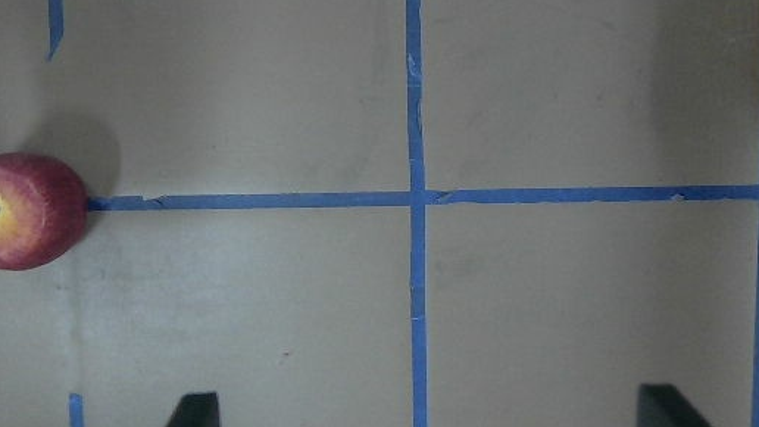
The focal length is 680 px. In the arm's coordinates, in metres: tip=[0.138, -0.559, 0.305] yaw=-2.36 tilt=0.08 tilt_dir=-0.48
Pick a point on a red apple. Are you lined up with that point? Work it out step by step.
Red apple: at (15, 209)
Where the gripper would land: (405, 227)
Error right in the image ≈ -0.238 m
Error up in the image ≈ 0.024 m
Image right, in the arm's axes = (cos(yaw), sin(yaw)) = (cos(-2.36), sin(-2.36)) = (-0.710, -0.704)
Image up, in the arm's axes = (-sin(yaw), cos(yaw)) = (0.704, -0.710)
Move = error right × image right + error up × image up = -0.238 × (-0.710, -0.704) + 0.024 × (0.704, -0.710) = (0.186, 0.151) m
Target = tip + move = (0.138, -0.559) + (0.186, 0.151) = (0.324, -0.408) m
Length of the move = √(0.186² + 0.151²) = 0.240 m
Lined up (within 0.02 m)? 0.240 ≥ 0.02, so no
